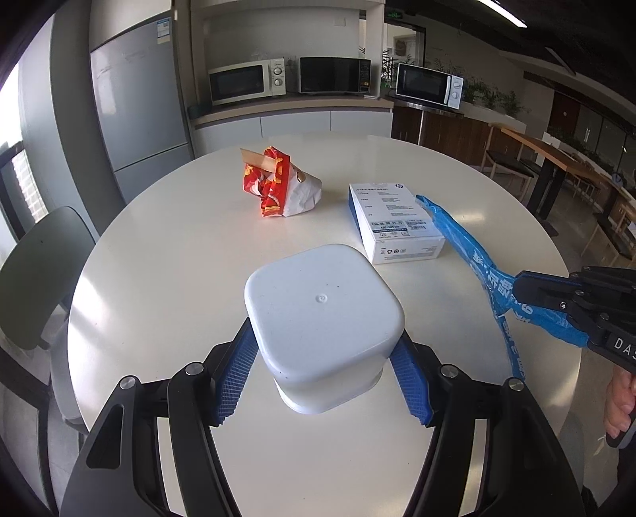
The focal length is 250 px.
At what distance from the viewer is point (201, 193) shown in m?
0.366

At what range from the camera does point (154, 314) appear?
0.634 feet

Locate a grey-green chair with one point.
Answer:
(35,270)

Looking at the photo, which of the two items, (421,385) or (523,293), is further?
(523,293)

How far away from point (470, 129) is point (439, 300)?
8.493 ft

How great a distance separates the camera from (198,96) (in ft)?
3.613

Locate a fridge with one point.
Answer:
[139,103]

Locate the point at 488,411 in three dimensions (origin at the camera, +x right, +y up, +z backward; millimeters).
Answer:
(54, -47, -53)

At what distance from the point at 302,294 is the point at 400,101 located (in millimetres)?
1644

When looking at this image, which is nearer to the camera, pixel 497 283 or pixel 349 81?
pixel 497 283

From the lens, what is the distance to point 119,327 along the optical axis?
0.584 ft

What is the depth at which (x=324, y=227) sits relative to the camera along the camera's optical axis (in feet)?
0.931

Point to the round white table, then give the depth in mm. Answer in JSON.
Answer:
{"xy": [167, 254], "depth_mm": 255}

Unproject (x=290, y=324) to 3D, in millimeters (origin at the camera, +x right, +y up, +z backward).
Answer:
(-10, -20, -79)

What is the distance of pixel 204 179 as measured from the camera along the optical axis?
406mm

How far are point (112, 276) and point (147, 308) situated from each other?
0.100 metres

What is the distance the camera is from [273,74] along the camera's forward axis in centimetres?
105.9

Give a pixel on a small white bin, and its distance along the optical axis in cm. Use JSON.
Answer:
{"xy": [322, 318], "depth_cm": 8.0}

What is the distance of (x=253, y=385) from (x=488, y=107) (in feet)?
10.247

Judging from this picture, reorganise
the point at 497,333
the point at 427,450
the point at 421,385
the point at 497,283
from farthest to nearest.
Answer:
the point at 497,333 → the point at 497,283 → the point at 427,450 → the point at 421,385

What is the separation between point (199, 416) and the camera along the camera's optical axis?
0.161 feet
